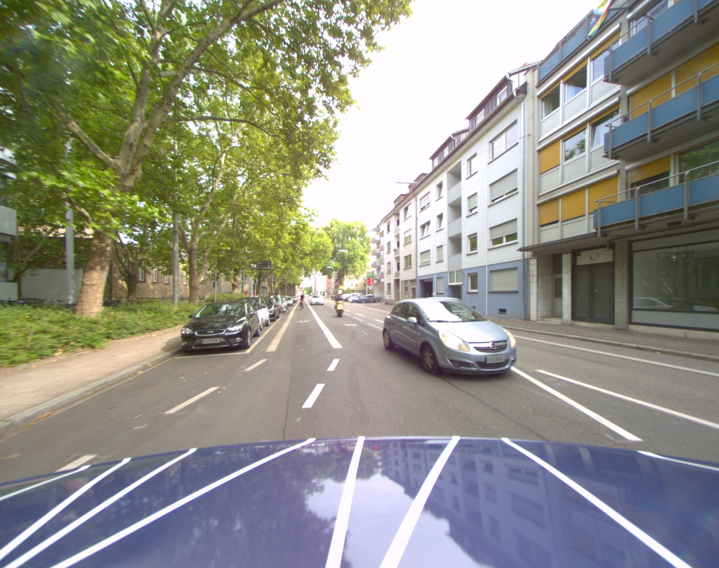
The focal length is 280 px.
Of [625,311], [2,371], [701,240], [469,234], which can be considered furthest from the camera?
[469,234]

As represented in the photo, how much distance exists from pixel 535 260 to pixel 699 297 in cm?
583

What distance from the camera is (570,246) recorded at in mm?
12009

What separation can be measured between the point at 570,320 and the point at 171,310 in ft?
60.1

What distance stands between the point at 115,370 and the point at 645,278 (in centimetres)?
1686

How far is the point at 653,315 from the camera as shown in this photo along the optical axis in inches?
376

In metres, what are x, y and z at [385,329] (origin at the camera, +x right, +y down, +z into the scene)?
(0.72, 1.26, 7.67)

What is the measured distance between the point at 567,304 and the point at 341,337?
10.4m

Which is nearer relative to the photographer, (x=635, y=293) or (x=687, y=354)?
(x=687, y=354)

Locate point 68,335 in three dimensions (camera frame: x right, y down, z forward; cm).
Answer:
(-733, 131, 709)

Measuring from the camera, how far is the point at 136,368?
646 cm

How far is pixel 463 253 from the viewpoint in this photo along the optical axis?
68.7 feet

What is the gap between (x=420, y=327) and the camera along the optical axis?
19.9 ft

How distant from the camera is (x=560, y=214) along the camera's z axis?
43.5ft

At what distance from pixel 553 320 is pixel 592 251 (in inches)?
147

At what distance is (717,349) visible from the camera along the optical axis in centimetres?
762

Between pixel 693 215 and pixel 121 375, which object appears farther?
pixel 693 215

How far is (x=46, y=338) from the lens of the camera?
22.4 ft

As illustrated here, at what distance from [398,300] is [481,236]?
19.1 metres

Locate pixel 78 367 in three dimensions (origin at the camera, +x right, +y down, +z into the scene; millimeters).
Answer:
(-6397, 1915, 6358)

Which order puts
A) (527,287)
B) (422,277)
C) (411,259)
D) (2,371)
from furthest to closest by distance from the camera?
(411,259), (422,277), (527,287), (2,371)

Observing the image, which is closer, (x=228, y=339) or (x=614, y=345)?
(x=228, y=339)

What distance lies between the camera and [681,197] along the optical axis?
788cm
